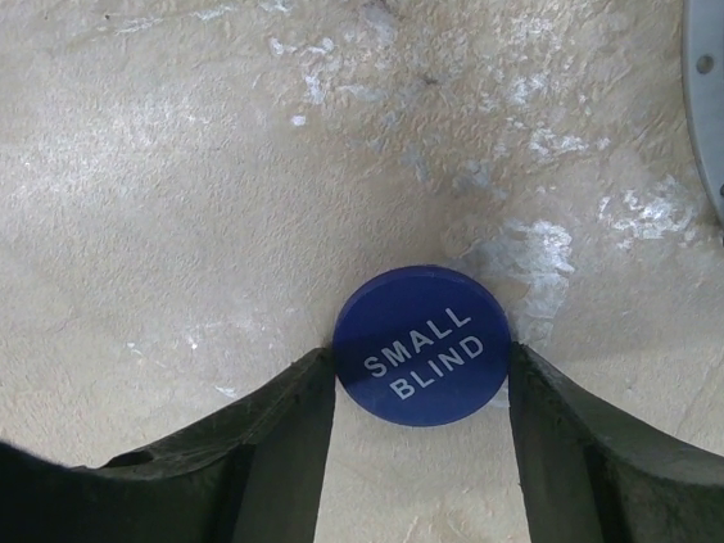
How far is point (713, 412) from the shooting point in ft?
0.489

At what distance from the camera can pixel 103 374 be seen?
16.2 centimetres

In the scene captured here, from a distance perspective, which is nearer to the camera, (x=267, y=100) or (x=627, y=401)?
(x=267, y=100)

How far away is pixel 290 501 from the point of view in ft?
0.317

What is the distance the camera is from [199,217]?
14.1cm

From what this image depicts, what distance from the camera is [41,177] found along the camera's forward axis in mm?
141

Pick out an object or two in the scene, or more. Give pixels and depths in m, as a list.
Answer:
- blue SMALL BLIND button (421, 344): 0.141 m
- tabletop (129, 143): 0.135 m

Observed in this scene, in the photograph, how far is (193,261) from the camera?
146 mm

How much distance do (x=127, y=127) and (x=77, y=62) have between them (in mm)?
16

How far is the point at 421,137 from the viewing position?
12.7 cm

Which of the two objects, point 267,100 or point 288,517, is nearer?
point 288,517

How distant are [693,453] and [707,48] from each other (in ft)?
0.288

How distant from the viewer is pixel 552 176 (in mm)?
128

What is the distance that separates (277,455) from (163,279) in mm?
75

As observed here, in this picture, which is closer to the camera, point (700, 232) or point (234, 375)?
point (700, 232)

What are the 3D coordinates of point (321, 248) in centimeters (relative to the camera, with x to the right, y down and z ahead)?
(-1.0, -0.6, 14.1)

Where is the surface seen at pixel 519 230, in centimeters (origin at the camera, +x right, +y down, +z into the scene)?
(3.9, -1.0, 13.4)

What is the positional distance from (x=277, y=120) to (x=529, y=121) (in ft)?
0.188
